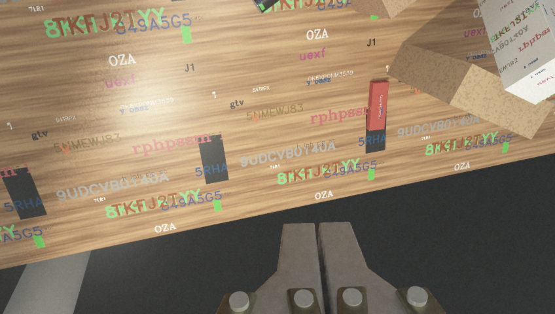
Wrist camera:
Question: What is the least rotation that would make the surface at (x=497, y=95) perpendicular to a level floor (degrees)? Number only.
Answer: 90

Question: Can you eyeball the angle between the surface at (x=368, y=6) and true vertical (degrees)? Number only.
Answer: 0

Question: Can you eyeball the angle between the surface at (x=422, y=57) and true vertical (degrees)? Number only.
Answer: 0

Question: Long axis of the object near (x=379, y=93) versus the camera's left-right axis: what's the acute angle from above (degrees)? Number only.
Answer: 89

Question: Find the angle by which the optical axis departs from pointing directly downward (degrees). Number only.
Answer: 28

